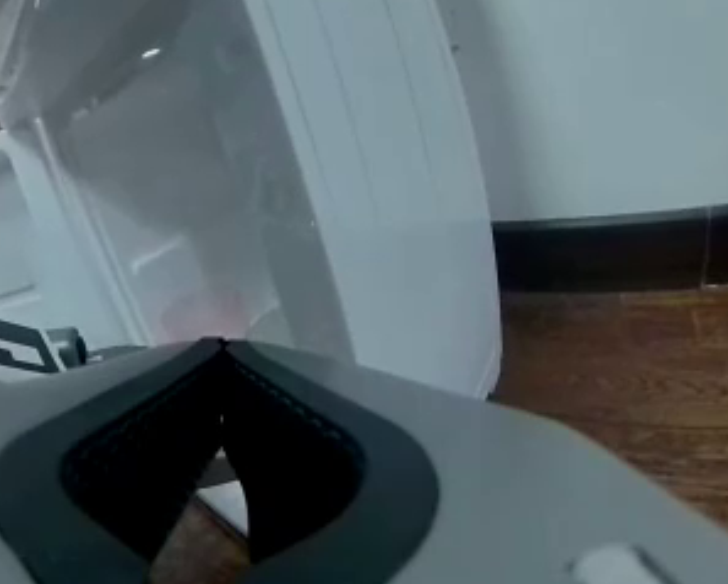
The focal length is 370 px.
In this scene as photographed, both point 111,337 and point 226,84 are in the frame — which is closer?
point 226,84

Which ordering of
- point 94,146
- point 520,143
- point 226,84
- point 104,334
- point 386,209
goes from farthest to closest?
point 520,143 → point 104,334 → point 94,146 → point 386,209 → point 226,84

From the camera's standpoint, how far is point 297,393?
0.274 ft

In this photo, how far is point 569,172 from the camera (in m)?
0.437

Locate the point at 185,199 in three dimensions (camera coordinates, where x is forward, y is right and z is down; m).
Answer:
(0.344, -0.182, -0.089)

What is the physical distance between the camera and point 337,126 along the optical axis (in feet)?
0.476

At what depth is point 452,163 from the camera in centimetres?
27.5

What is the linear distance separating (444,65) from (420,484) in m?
0.297

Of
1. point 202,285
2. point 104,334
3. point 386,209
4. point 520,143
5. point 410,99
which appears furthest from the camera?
point 520,143

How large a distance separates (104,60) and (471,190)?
296 millimetres

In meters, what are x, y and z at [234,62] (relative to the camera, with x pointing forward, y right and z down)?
(0.110, -0.043, -0.082)

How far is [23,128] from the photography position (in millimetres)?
214

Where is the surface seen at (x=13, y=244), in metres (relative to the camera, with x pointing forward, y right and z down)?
(0.278, -0.360, -0.024)

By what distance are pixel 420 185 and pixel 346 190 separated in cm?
8.4

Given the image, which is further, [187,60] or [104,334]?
[104,334]

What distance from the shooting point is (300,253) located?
150 mm

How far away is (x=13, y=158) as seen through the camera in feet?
0.734

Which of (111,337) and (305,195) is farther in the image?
(111,337)

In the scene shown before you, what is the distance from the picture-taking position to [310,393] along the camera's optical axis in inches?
3.32

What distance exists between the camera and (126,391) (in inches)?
2.87

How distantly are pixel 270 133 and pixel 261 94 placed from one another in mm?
15

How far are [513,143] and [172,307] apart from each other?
1.439 feet

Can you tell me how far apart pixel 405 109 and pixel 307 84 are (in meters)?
0.096
